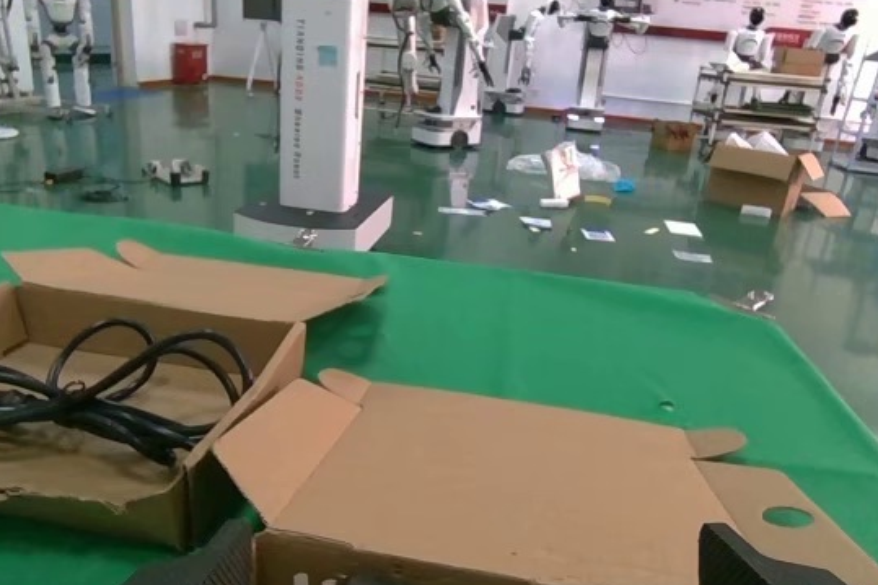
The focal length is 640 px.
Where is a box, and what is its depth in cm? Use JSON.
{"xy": [551, 520], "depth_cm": 32.4}
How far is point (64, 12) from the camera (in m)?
5.29
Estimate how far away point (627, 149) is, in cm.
616.5
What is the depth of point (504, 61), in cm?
662.3
